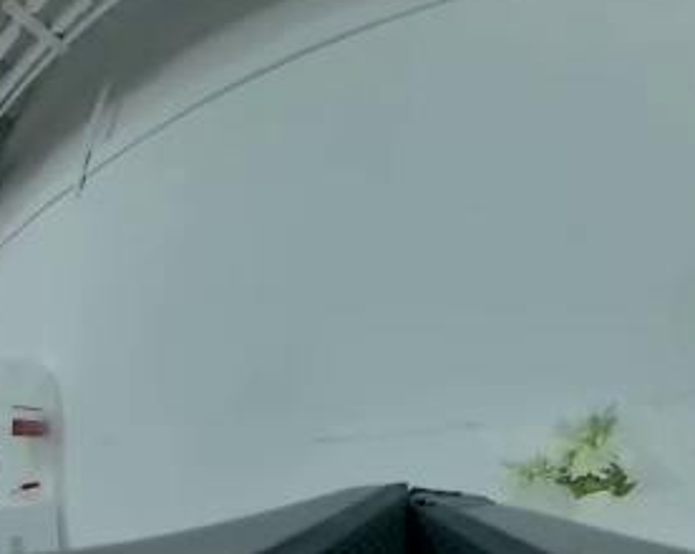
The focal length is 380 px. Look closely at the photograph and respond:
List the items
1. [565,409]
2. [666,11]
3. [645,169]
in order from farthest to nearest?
[666,11] > [645,169] > [565,409]

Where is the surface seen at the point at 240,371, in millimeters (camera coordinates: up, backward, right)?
(-217, -867, -252)

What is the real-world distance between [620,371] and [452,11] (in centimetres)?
105.2

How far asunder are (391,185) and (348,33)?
2.101ft

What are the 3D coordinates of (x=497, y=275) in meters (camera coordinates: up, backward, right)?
(0.004, -0.667, 0.276)

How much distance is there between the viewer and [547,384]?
0.57 meters

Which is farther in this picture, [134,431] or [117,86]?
[117,86]

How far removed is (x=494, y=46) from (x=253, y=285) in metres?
0.86

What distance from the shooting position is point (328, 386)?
752 millimetres

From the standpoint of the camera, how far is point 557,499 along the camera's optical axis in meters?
0.49

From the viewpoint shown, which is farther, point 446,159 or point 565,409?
point 446,159

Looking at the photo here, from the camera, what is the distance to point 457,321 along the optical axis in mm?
675

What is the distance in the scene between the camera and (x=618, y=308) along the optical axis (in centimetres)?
54.9

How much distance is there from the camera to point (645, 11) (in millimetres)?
695

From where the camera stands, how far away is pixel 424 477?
0.61 meters

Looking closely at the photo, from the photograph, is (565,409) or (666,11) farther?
(666,11)

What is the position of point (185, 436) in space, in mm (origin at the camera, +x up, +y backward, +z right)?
(-392, -887, -414)

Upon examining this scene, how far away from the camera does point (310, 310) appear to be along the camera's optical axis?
0.83 m

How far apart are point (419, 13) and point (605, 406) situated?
1.15 metres

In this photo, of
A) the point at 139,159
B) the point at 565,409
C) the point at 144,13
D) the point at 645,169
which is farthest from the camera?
the point at 144,13

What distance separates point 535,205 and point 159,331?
101.3 cm

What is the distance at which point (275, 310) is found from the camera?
0.87 m

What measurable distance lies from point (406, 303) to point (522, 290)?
0.22 m
